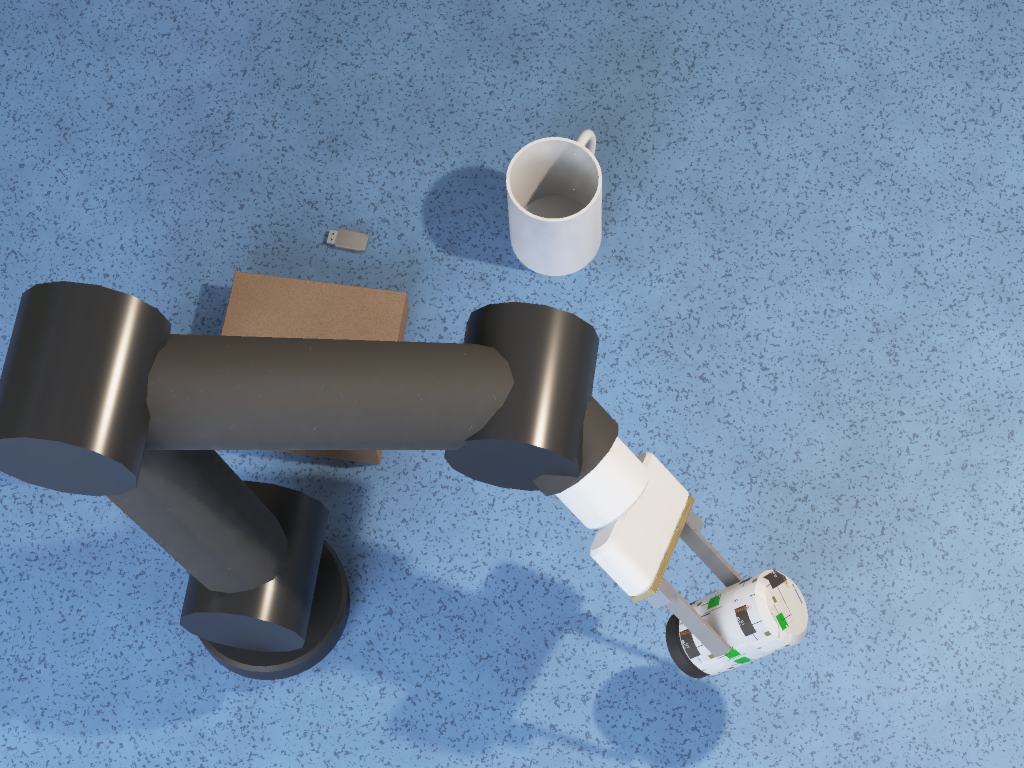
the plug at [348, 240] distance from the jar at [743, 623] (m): 0.58
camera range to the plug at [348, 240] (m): 2.05
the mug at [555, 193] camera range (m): 2.06
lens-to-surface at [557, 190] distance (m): 2.06
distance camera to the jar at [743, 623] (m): 1.72
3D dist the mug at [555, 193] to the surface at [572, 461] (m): 0.49
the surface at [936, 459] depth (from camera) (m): 1.95
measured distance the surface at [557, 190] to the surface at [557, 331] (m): 0.42
